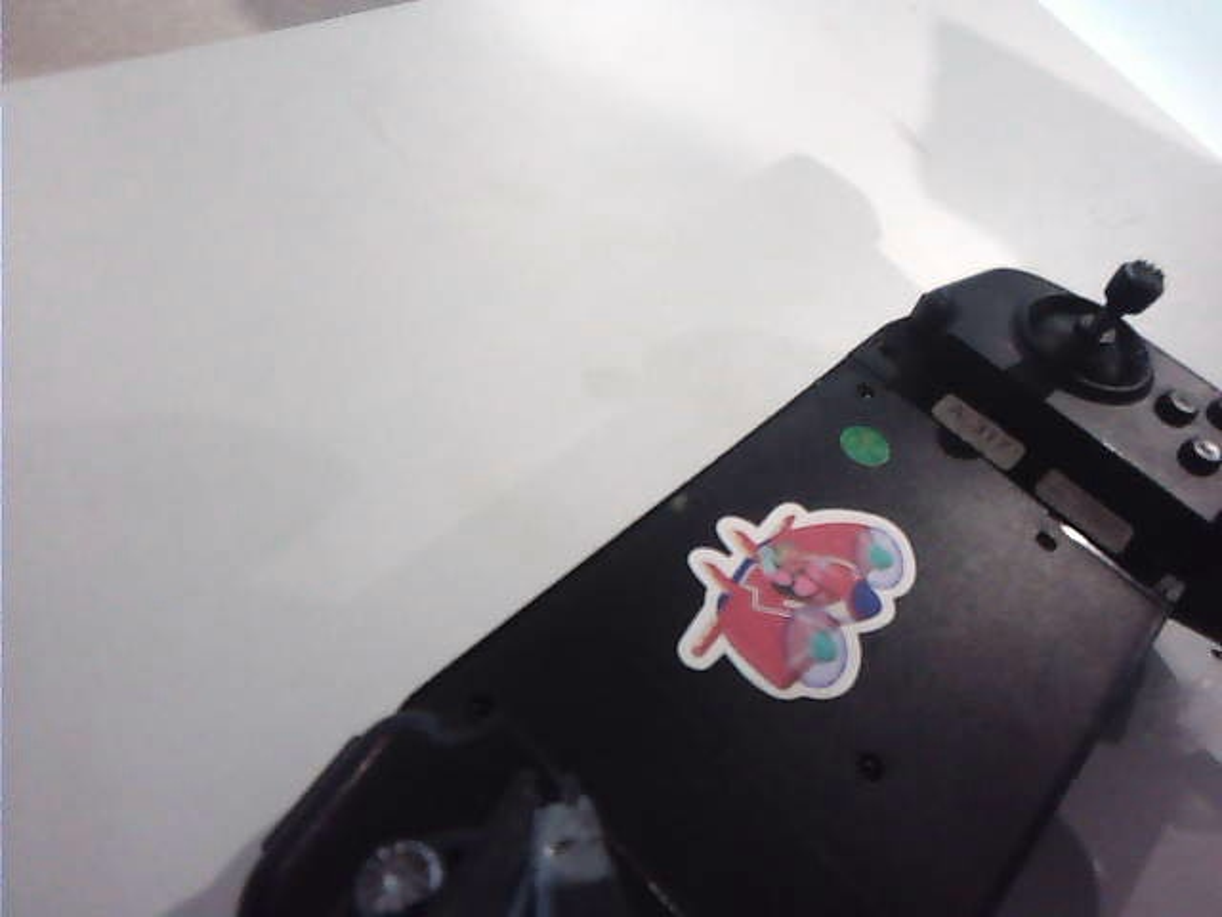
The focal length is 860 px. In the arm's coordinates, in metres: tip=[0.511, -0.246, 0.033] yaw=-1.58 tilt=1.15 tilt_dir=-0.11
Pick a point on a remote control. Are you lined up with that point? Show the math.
Remote control: pixel (821, 669)
Where the gripper would land if lowered vertically: (482, 897)
Gap right in the picture ~ 0.050 m
Gap up in the picture ~ 0.033 m
Picture right, in the arm's axes = (cos(yaw), sin(yaw)) = (cos(-1.58), sin(-1.58)) = (-0.009, -1.000)
Picture up, in the arm's axes = (-sin(yaw), cos(yaw)) = (1.000, -0.009)
Move = gap right * picture right + gap up * picture up = 0.050 * (-0.009, -1.000) + 0.033 * (1.000, -0.009) = (0.033, -0.050) m
Target = tip + move = (0.511, -0.246) + (0.033, -0.050) = (0.544, -0.296) m
Length of the move = sqrt(0.033**2 + (-0.050)**2) = 0.060 m
Lined up (within 0.02 m)? 0.060 >= 0.02, so no
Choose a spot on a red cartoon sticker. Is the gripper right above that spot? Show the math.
Red cartoon sticker: pixel (797, 598)
Where the gripper would land if lowered vertically: (482, 897)
Gap right in the picture ~ 0.047 m
Gap up in the picture ~ 0.045 m
Picture right, in the arm's axes = (cos(yaw), sin(yaw)) = (cos(-1.58), sin(-1.58)) = (-0.009, -1.000)
Picture up, in the arm's axes = (-sin(yaw), cos(yaw)) = (1.000, -0.009)
Move = gap right * picture right + gap up * picture up = 0.047 * (-0.009, -1.000) + 0.045 * (1.000, -0.009) = (0.045, -0.047) m
Target = tip + move = (0.511, -0.246) + (0.045, -0.047) = (0.556, -0.293) m
Length of the move = sqrt(0.045**2 + (-0.047)**2) = 0.065 m
Lined up (within 0.02 m)? 0.065 >= 0.02, so no
